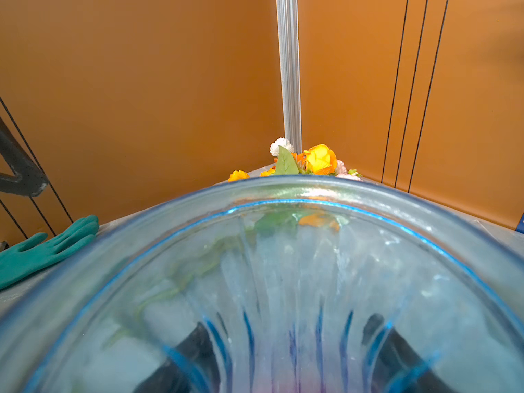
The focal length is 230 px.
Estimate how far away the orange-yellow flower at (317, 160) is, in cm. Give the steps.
Physical span ≈ 6.1 cm
Opposite edges: (306, 162), (335, 157)
Span in the image = √((335 − 306)² + (162 − 157)²) = 29 px
Distance = focal length × physical span / span in the image = 230 × 6.1 / 29 = 48.4 cm
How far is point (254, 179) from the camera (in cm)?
9.0
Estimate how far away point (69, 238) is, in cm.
41.4
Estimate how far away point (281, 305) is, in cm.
6.8
